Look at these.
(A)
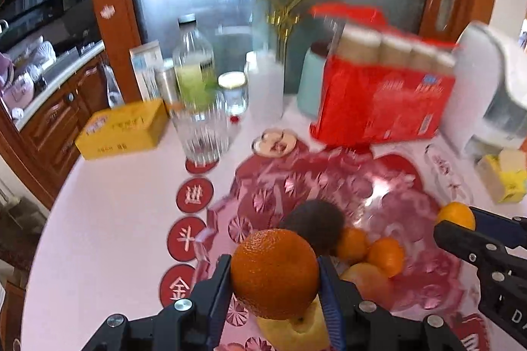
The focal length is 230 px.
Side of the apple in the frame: right.
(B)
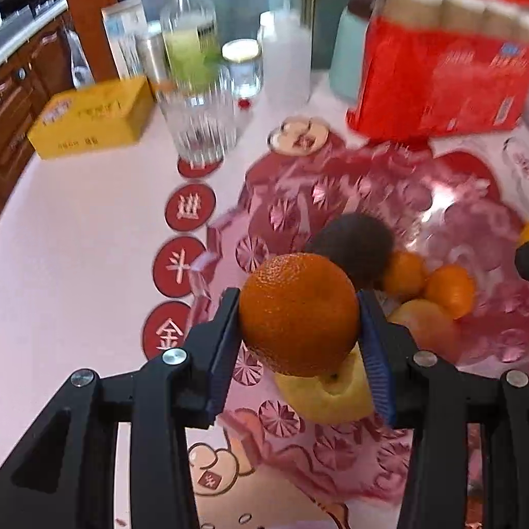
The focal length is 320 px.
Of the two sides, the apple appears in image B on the right.
